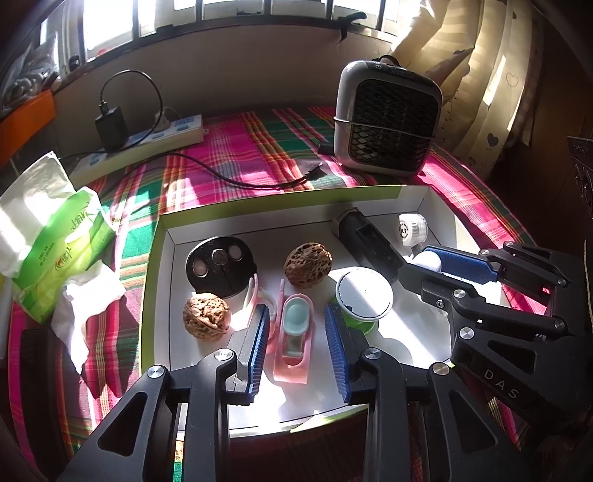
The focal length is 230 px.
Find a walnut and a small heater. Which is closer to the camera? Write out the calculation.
Walnut: at (307, 263), depth ≈ 13.7 cm
Small heater: at (388, 109), depth ≈ 18.4 cm
Depths: 13.7 < 18.4
Answer: walnut
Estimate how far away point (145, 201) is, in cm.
20.8
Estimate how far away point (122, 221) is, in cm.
18.9
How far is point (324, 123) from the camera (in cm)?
35.6
